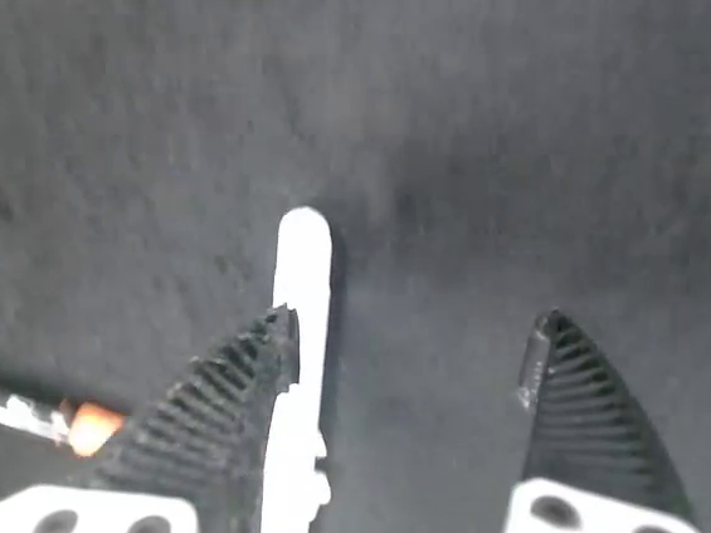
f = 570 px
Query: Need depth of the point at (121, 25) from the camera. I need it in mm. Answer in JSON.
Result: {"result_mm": 127}
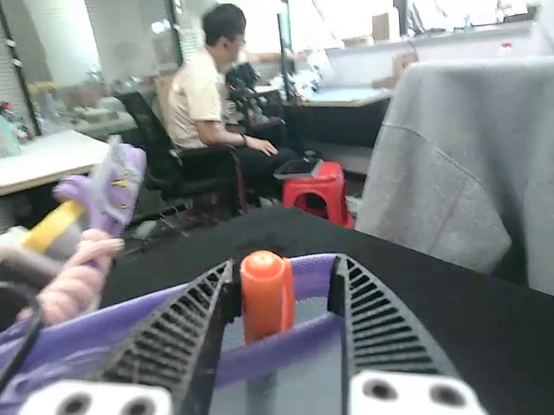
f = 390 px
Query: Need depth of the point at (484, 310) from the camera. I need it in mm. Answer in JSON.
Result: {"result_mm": 402}
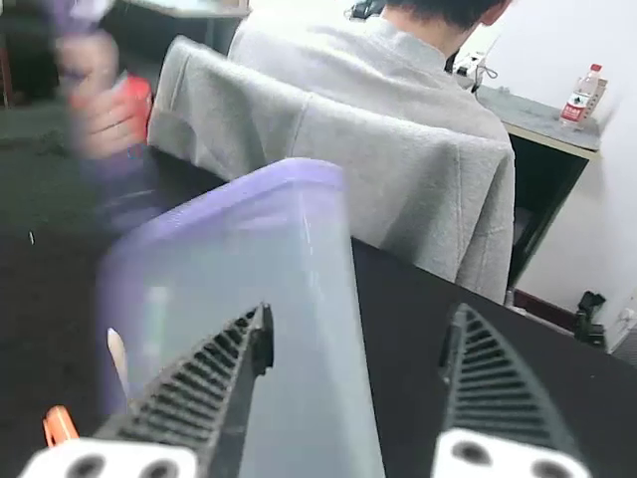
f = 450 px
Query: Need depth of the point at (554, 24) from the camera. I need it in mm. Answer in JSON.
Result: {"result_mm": 1696}
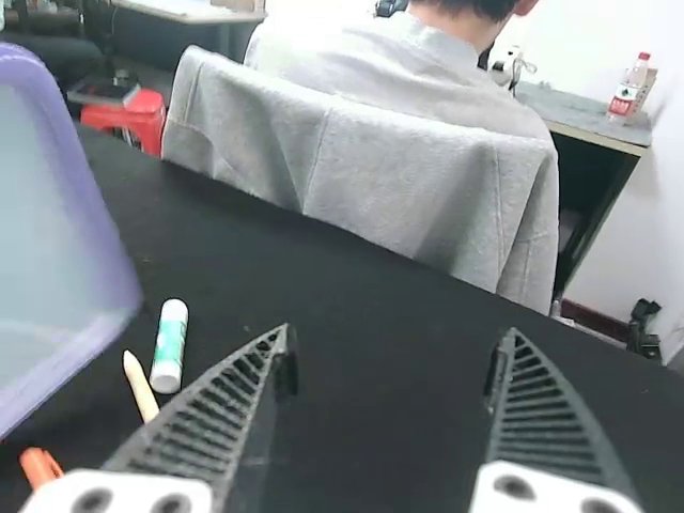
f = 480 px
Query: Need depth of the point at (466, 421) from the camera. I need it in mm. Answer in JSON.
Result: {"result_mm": 370}
